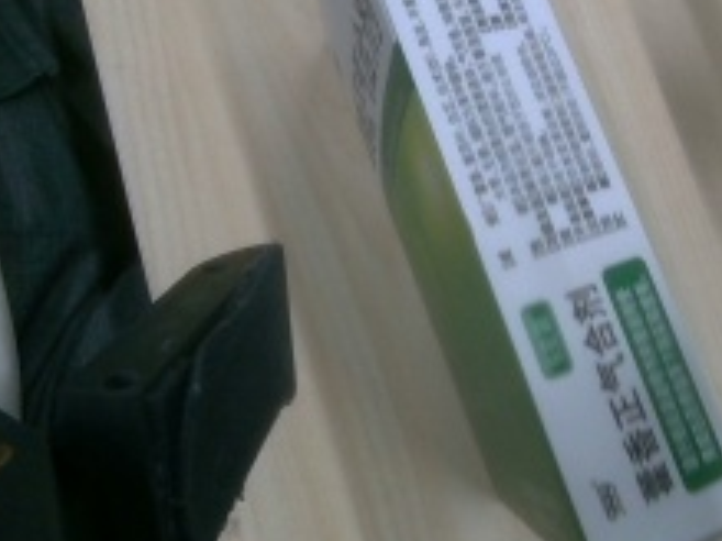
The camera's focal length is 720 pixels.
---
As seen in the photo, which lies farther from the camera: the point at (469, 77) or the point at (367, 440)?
the point at (367, 440)
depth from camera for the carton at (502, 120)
4.5 inches
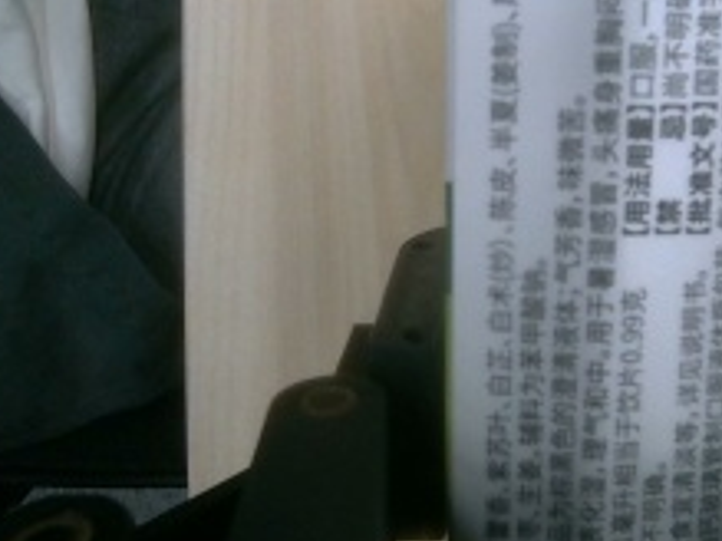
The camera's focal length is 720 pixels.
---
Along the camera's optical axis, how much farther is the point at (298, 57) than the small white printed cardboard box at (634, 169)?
5.2 inches
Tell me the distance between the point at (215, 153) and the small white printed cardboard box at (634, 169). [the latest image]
6.0 inches
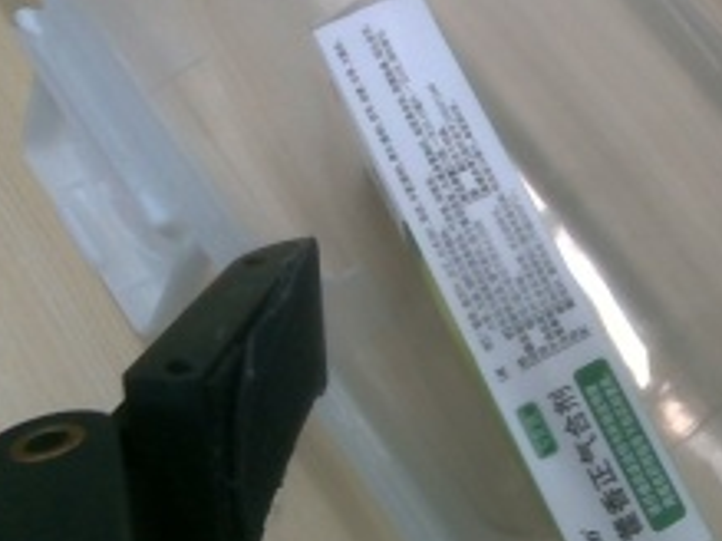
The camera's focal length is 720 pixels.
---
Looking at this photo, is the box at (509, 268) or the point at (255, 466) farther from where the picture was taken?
the box at (509, 268)
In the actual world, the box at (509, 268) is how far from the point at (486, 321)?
0.5 inches
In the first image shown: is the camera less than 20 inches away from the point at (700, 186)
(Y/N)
Y
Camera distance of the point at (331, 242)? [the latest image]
10.1 inches
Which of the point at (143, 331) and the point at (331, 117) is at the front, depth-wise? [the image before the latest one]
the point at (331, 117)
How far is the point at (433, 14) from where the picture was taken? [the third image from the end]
4.6 inches
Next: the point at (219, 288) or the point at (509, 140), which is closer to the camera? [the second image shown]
the point at (509, 140)
